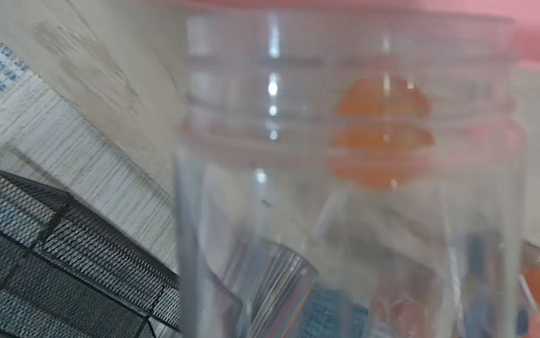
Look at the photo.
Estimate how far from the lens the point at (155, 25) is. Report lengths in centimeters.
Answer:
24.5 cm
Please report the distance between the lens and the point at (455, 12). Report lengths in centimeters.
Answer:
12.0 cm
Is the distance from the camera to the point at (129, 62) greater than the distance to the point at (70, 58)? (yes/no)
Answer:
No
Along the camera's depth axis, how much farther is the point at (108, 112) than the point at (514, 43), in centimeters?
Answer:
32.9 cm
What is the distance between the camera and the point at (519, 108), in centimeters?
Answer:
14.3 cm
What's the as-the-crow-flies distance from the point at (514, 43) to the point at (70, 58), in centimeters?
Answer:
35.2 cm
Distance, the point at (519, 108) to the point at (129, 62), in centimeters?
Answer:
25.9 cm
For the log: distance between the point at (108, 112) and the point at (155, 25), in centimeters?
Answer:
21.7 cm
